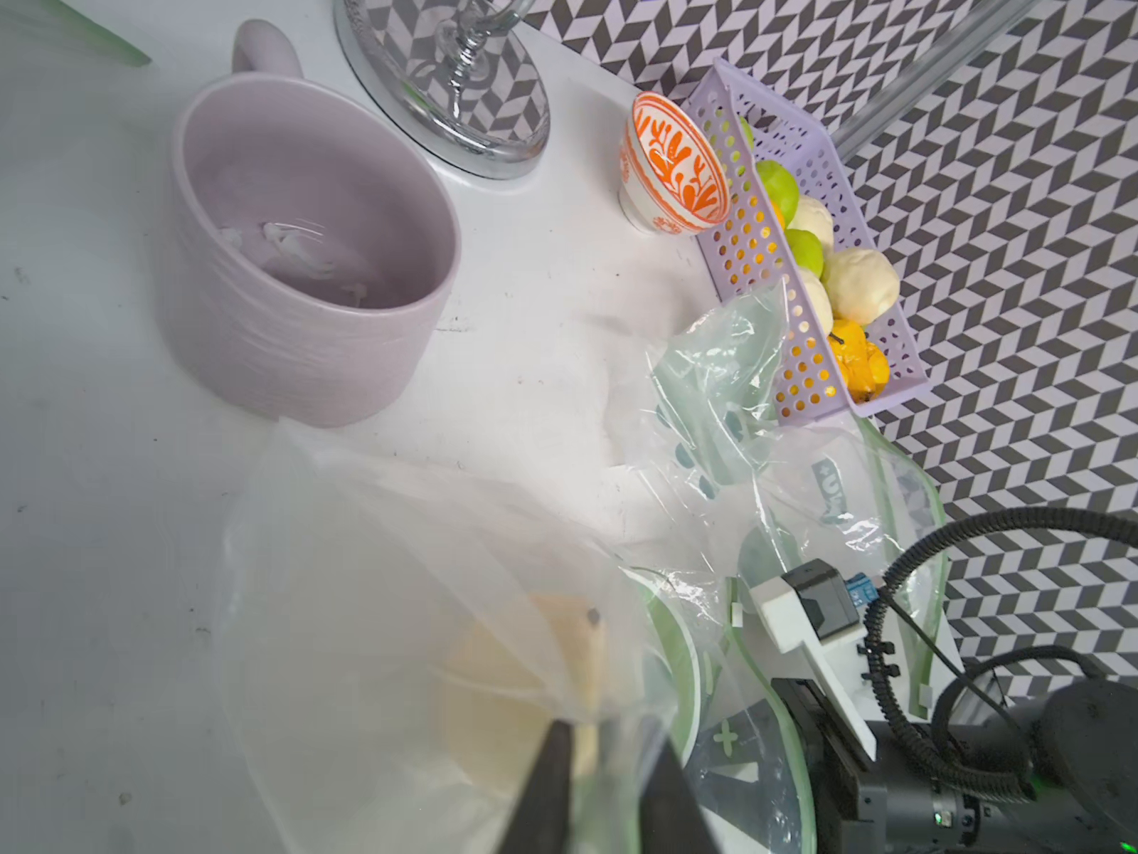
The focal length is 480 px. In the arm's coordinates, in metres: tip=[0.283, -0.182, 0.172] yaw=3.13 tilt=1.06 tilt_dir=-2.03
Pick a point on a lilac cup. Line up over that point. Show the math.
Lilac cup: pixel (310, 235)
Where the gripper would land: (579, 726)
Offset right in the picture ~ -0.067 m
Offset up in the picture ~ 0.187 m
Picture right, in the arm's axes = (cos(yaw), sin(yaw)) = (cos(3.13), sin(3.13)) = (-1.000, 0.012)
Picture up, in the arm's axes = (-sin(yaw), cos(yaw)) = (-0.012, -1.000)
Move = offset right * picture right + offset up * picture up = -0.067 * (-1.000, 0.012) + 0.187 * (-0.012, -1.000) = (0.065, -0.188) m
New position = tip + move = (0.283, -0.182) + (0.065, -0.188) = (0.348, -0.370) m
Distance to move = sqrt(0.065**2 + (-0.188)**2) = 0.199 m
Lined up to begin with (within 0.02 m)? 0.199 >= 0.02, so no
